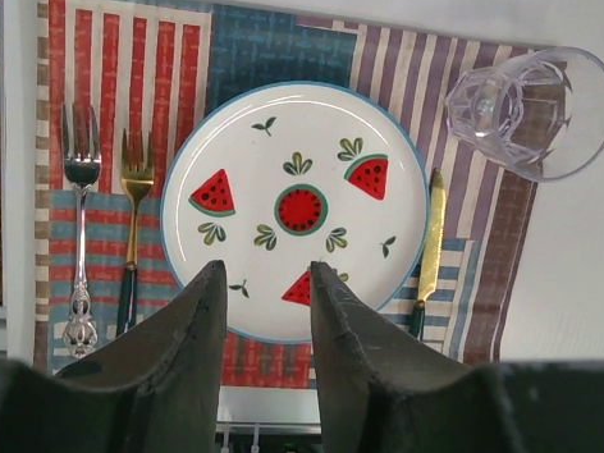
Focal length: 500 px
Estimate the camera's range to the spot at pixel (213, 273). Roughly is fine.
5 in
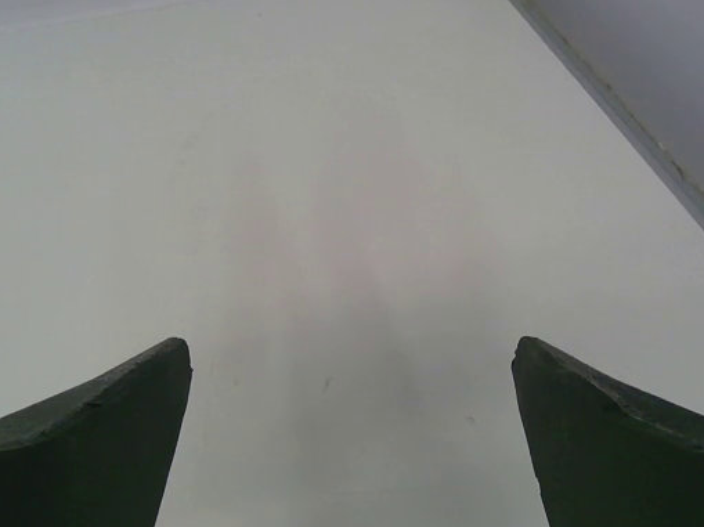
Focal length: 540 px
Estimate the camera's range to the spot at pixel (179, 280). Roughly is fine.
13 in
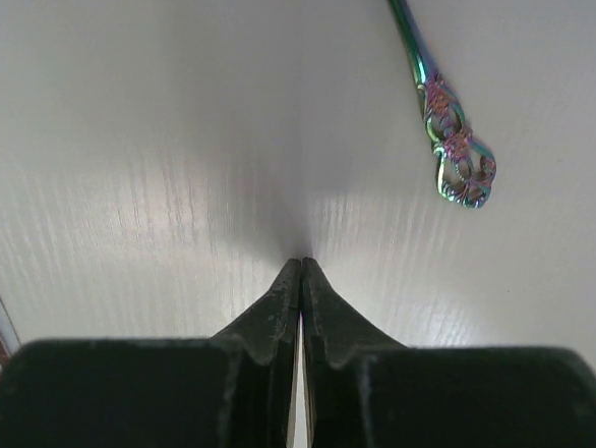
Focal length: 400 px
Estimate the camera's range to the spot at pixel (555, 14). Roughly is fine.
4 in
